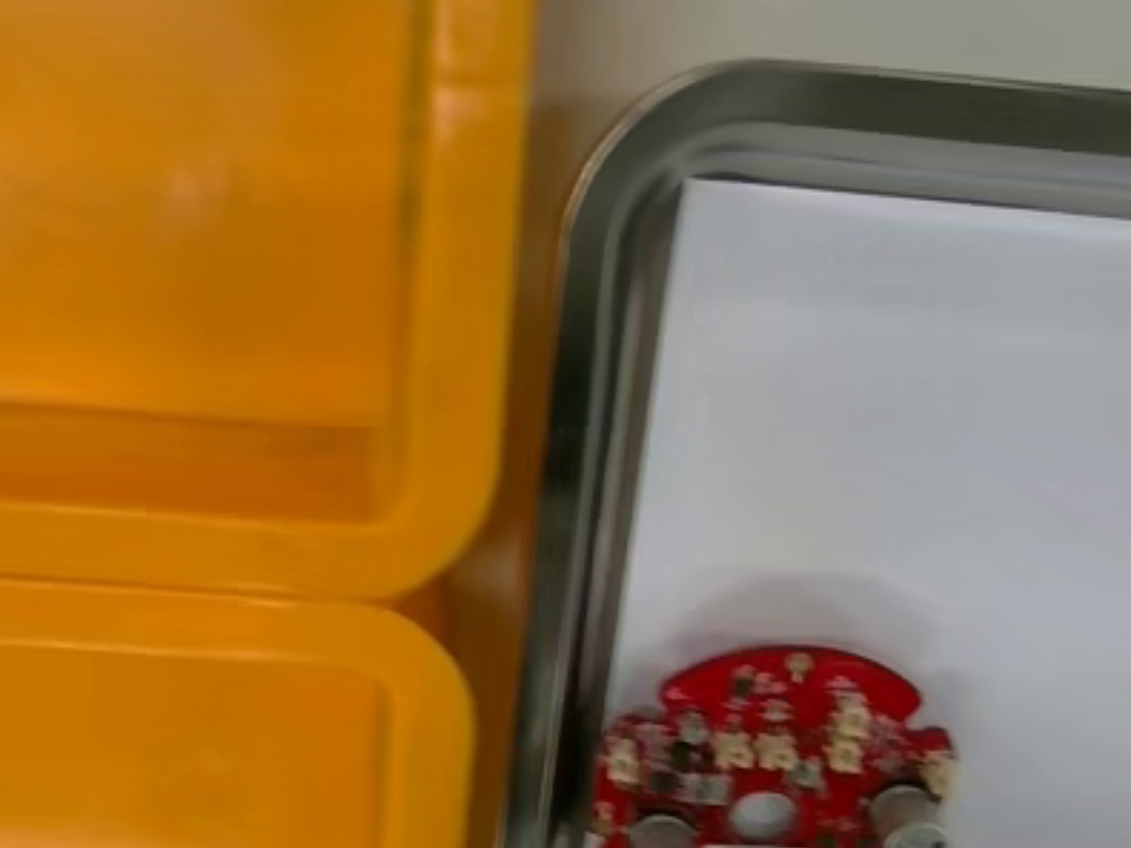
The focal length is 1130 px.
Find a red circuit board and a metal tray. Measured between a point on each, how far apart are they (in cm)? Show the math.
Red circuit board: pixel (811, 754), depth ~ 28.5 cm
Metal tray: pixel (622, 224), depth ~ 23.2 cm
Offset across the image ~ 13.0 cm
Depth offset = 28.5 - 23.2 = 5.3 cm
Distance = sqrt(offset across the image**2 + depth offset**2) = sqrt(13.0**2 + 5.3**2) = 14.0 cm
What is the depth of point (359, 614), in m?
0.216
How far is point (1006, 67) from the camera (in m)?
0.244
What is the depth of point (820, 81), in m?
0.219
